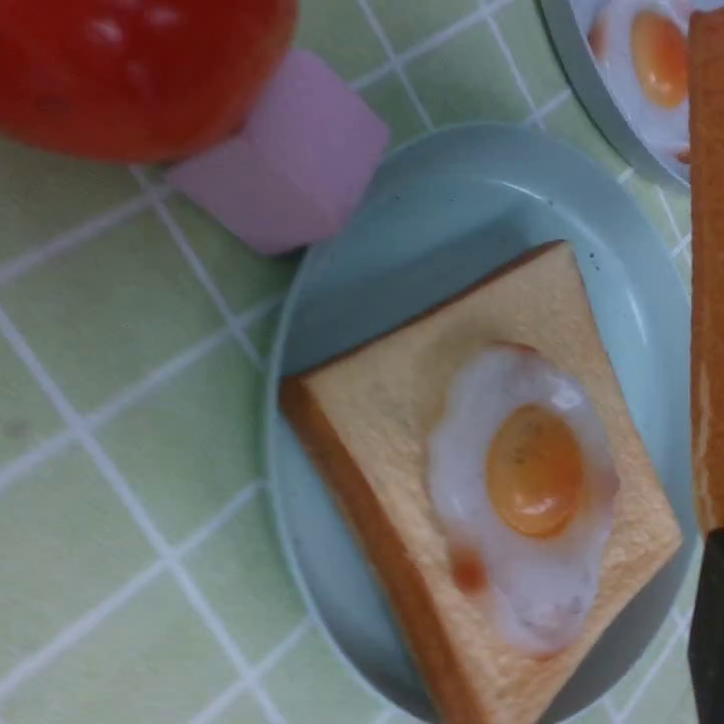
Can I get the width of the pink cube? In cm, please.
=> 4.6 centimeters.
Can you tell how far the slice seen at column 364, row 403 is from the camera? In cm, please.
=> 22.6 centimeters.
Looking at this photo, what's the depth of the pink cube? In cm, please.
=> 20.9 centimeters.
